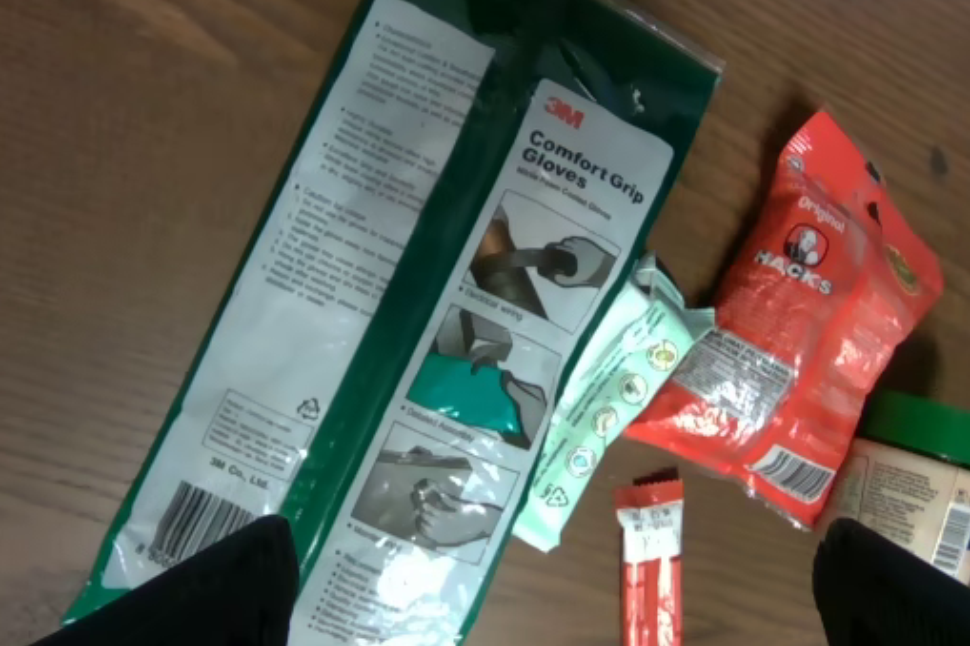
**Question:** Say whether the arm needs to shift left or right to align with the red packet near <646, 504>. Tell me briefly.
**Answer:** Right, I think.

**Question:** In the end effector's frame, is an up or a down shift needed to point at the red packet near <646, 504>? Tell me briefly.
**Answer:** The gripper should go down.

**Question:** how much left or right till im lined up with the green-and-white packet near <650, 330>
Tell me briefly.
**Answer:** It's 4.1 centimeters to the right.

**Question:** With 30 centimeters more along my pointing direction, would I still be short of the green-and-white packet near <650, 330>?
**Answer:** no

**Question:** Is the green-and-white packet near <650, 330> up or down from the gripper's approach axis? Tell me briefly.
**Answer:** Go down.

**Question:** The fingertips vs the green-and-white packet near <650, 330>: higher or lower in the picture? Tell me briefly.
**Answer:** In the picture, the fingertips appear lower than the green-and-white packet near <650, 330>.

